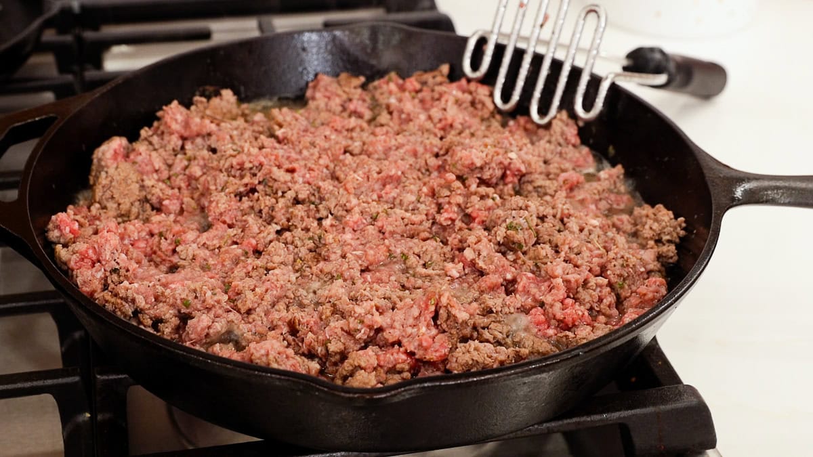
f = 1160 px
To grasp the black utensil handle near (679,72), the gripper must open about 2.1 centimeters.
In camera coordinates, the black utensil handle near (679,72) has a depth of 66.2 centimeters.
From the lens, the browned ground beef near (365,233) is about 54.8 centimeters away.
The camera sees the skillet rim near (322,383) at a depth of 43.4 centimeters.
